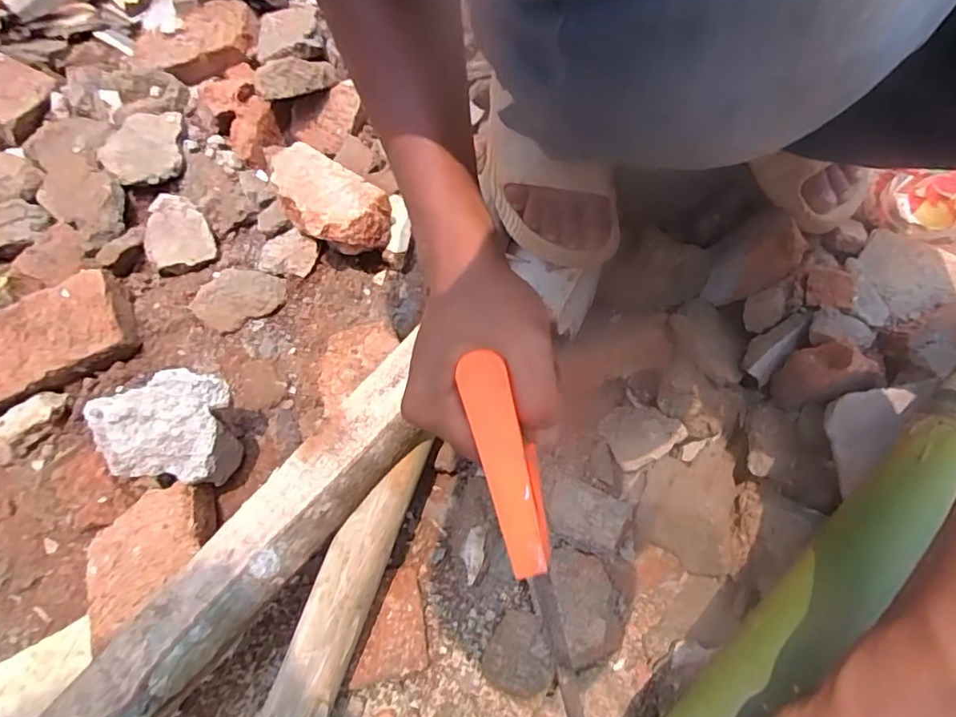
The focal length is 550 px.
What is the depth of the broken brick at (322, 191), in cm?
57.2
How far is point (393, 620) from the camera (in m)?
0.442
